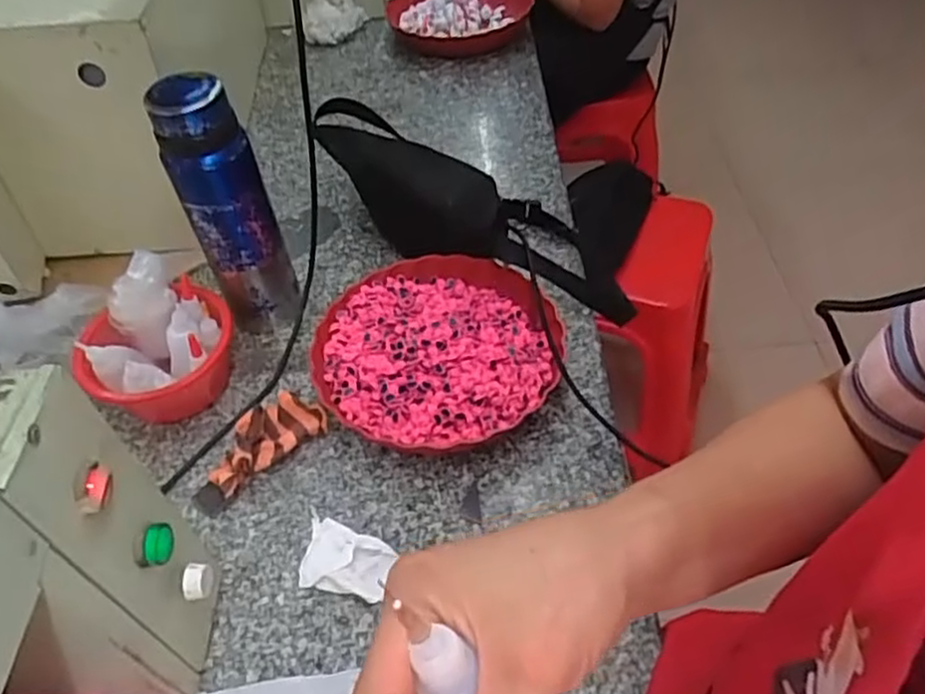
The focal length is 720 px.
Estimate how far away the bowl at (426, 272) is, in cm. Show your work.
Edges: (312, 341), (563, 341)
Real size ~ 25.3 cm
Size in the image = 563 - 312 = 251 px
Depth = focal length * real size / size in the image = 720 * 25.3 / 251 = 72.6 cm
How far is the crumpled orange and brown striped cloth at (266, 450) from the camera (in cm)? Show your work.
Edges: (194, 501), (321, 405)
Real size ~ 15.0 cm
Size in the image = sqrt((321 - 194)**2 + (501 - 405)**2) = 159 px
Depth = focal length * real size / size in the image = 720 * 15.0 / 159 = 67.9 cm
